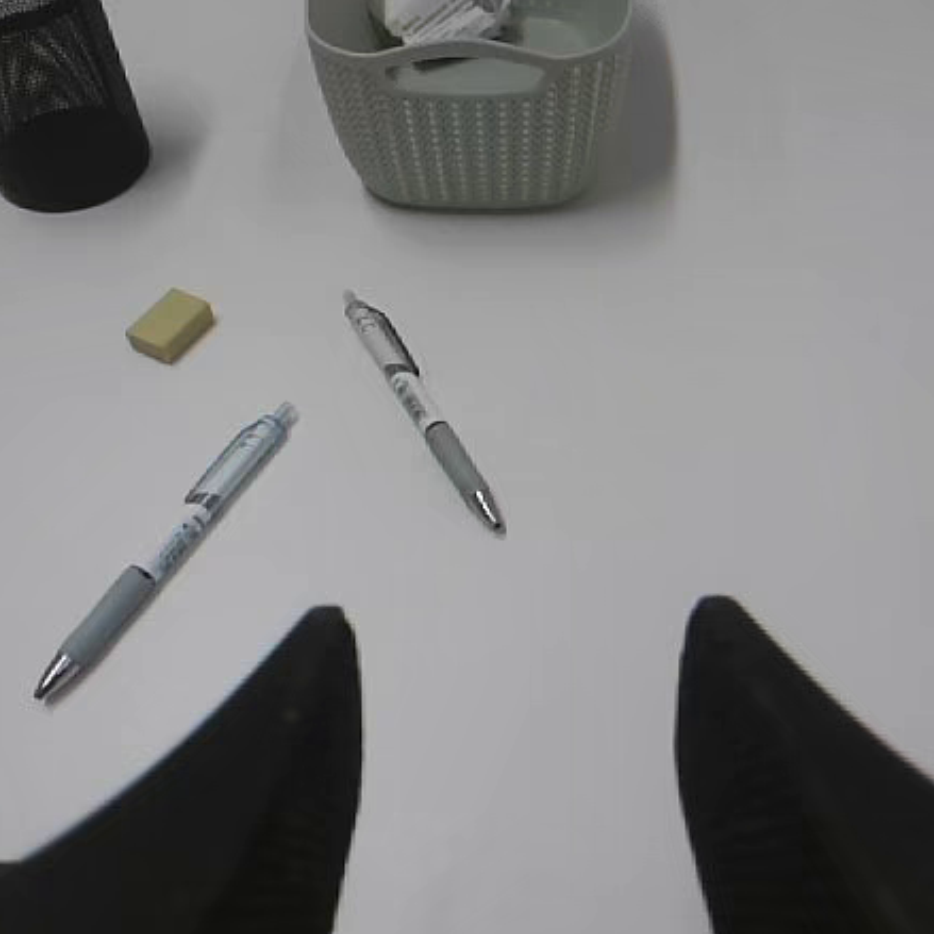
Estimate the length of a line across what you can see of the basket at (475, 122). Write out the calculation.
Physical size ≈ 13.3 cm
Edge pixels: (326, 103), (620, 103)
Size in the image = 620 - 326 = 294 px
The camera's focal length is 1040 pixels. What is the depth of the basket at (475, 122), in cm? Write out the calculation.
Depth = focal length · physical size / size in the image = 1040 · 13.3 / 294 = 47.0 cm
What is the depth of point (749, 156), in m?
0.541
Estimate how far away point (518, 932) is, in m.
0.315
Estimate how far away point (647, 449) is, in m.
0.425
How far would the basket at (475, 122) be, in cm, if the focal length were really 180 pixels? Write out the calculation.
Depth = focal length · physical size / size in the image = 180 · 13.3 / 294 = 8.1 cm
